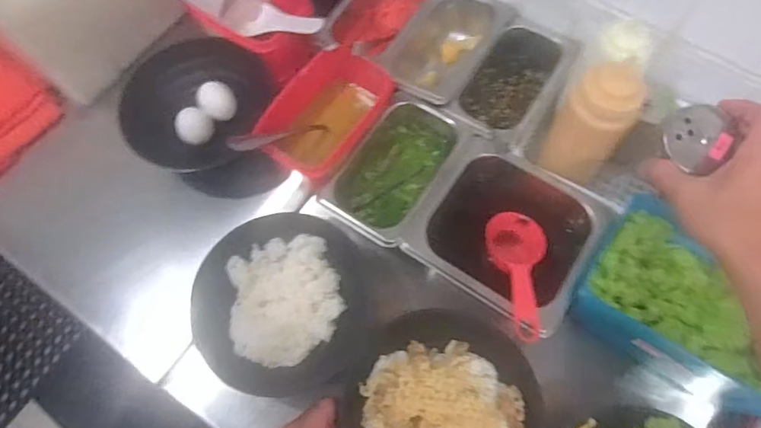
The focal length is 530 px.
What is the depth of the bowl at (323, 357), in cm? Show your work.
Edge pixels: (280, 212), (280, 398)
True size ≈ 19.5 cm
Size in pixels = 398 - 212 = 186 px
Distance = focal length · true size / size in pixels = 530 · 19.5 / 186 = 55.6 cm
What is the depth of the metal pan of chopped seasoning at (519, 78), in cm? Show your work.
Edge pixels: (579, 42), (494, 151)
True size ≈ 17.0 cm
Size in pixels = √((579 - 494)² + (151 - 42)²) = 138 px
Distance = focal length · true size / size in pixels = 530 · 17.0 / 138 = 65.3 cm
